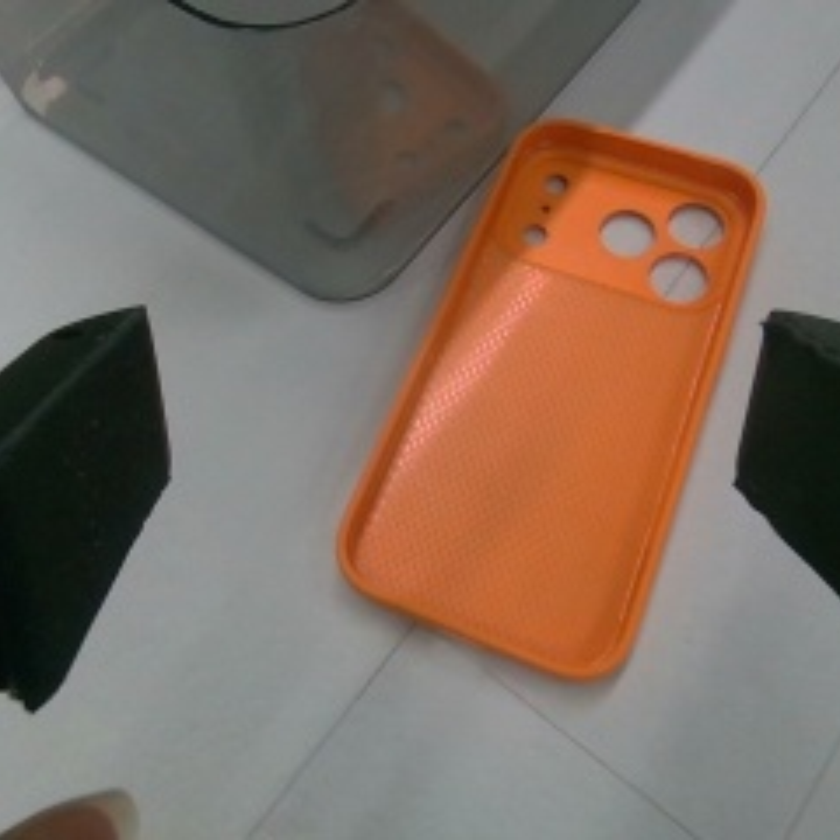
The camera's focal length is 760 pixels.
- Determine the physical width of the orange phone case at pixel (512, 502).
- 8 centimetres
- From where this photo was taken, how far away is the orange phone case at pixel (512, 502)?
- 20 centimetres
